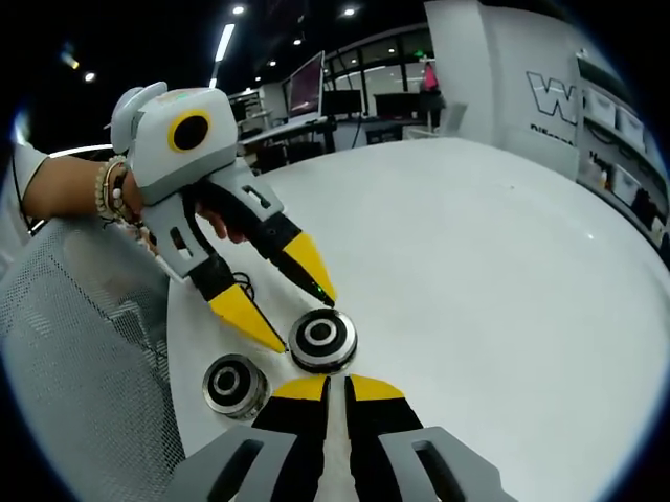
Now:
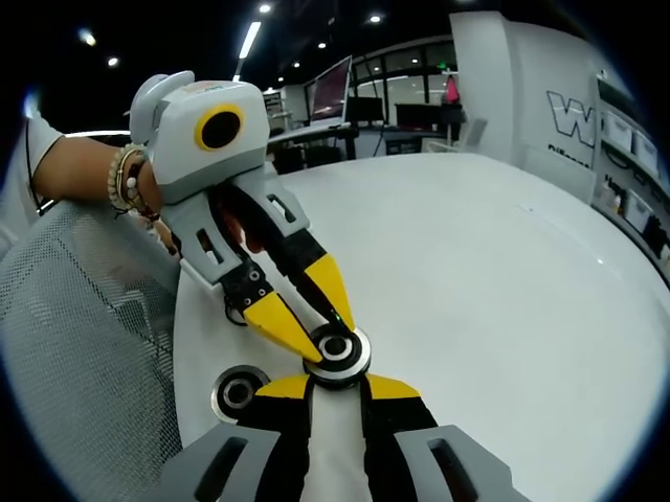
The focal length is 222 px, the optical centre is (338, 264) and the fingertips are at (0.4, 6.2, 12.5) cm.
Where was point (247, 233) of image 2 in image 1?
[228, 227]
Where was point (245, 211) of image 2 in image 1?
[223, 205]
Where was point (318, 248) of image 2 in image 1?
[294, 228]
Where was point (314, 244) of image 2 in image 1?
[290, 224]
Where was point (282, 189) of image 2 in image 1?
[257, 181]
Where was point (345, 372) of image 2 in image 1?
[330, 356]
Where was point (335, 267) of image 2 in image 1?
[311, 243]
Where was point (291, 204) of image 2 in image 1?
[266, 192]
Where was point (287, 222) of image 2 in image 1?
[263, 208]
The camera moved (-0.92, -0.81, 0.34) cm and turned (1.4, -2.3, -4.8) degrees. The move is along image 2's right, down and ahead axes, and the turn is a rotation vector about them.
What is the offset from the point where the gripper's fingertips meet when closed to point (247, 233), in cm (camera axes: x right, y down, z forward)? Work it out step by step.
Same point in image 1: (228, 227)
Lens distortion: small
Corrected for the turn = (228, 227) rotated by (-1.4, 2.3, 4.8) degrees = (242, 225)
Disparity in y = 225 - 233 = -8 px, too small to triangulate
Estimated depth ~ 15.4 cm
Right of the camera ~ -6.7 cm
Down from the camera ~ -2.3 cm
From the fingertips = (right, down, depth) - fingertips = (-6.7, -2.3, 15.4) - (0.4, 6.2, 12.5) = (-7.1, -8.5, 2.9) cm
If I closed now, would that point be between the fingertips? no
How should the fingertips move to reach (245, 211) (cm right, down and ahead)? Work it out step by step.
Same point in image 1: (223, 205)
Lens distortion: too large to triangulate
Estimated depth ~ 13.8 cm
Right of the camera ~ -6.3 cm
Down from the camera ~ -3.6 cm
From the fingertips = (right, down, depth) - fingertips = (-6.3, -3.6, 13.8) - (0.4, 6.2, 12.5) = (-6.7, -9.8, 1.3) cm
If I closed now, would that point be between the fingertips? no
